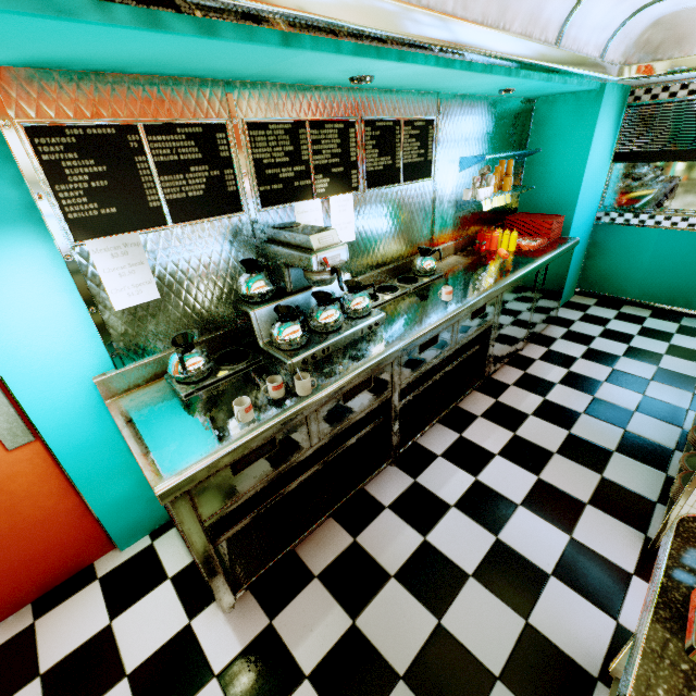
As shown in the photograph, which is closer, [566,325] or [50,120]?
[50,120]

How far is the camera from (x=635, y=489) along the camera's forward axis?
8.32 feet

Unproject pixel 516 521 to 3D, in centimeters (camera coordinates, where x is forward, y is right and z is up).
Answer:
(239, 115, -119)

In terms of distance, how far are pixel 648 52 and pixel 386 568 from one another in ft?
16.4

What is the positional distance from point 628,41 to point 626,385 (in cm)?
319

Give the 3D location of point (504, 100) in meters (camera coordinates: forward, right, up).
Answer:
(3.73, 1.67, 2.65)

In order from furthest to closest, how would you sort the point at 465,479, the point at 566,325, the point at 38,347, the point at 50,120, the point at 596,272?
1. the point at 596,272
2. the point at 566,325
3. the point at 465,479
4. the point at 38,347
5. the point at 50,120

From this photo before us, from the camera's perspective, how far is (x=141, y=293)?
1.90 m

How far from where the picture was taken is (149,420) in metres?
1.79

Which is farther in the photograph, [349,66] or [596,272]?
[596,272]

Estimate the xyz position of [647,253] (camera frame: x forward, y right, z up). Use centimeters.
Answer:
(475, 409, 129)

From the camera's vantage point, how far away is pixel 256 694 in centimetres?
171

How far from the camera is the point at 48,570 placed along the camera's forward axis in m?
2.15

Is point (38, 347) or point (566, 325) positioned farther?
point (566, 325)

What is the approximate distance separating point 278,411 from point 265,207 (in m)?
1.34

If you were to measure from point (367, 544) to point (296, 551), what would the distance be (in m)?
0.47

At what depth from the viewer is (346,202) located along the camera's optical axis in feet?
8.80

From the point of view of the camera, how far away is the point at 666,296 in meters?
4.79

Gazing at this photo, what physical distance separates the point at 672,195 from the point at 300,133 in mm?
4917

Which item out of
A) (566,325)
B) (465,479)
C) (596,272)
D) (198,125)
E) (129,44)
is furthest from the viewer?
(596,272)

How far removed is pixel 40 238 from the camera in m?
1.59

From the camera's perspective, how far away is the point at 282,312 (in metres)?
2.08

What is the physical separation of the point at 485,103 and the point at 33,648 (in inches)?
214
